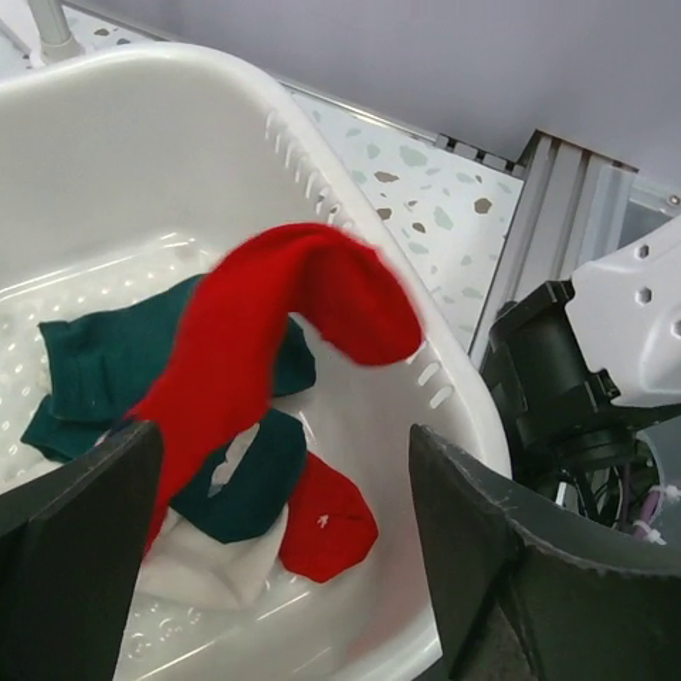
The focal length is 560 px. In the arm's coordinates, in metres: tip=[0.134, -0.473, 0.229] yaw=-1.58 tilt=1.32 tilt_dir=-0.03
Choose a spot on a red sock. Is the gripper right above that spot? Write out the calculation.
Red sock: at (331, 528)
Where the gripper would land: (274, 537)
Offset right in the picture ~ 0.034 m
Offset up in the picture ~ 0.007 m
Picture right, in the arm's axes = (cos(yaw), sin(yaw)) = (cos(-1.58), sin(-1.58)) = (-0.009, -1.000)
Picture up, in the arm's axes = (-sin(yaw), cos(yaw)) = (1.000, -0.009)
Move = offset right * picture right + offset up * picture up = 0.034 * (-0.009, -1.000) + 0.007 * (1.000, -0.009) = (0.007, -0.034) m
Goal = tip + move = (0.134, -0.473) + (0.007, -0.034) = (0.141, -0.507) m
Distance to move = sqrt(0.007**2 + (-0.034)**2) = 0.035 m
Lined up (within 0.02 m)? 0.035 >= 0.02, so no
